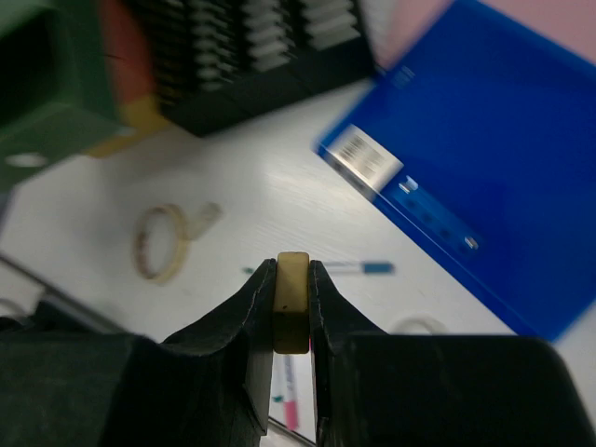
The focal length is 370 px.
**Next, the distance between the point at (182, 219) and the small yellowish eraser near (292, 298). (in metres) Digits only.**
0.386

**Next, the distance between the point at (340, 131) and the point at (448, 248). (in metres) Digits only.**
0.169

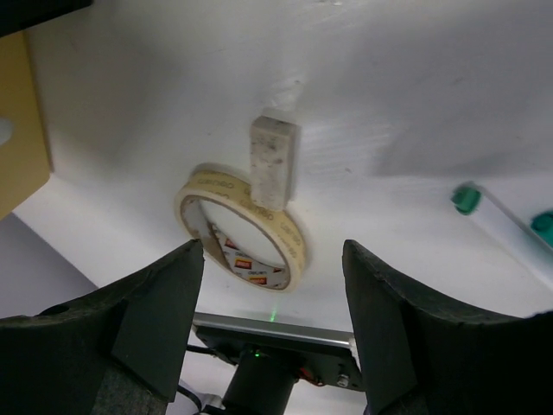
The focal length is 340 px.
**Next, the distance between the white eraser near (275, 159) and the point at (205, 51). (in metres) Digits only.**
0.060

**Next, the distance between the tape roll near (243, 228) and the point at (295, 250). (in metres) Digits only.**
0.046

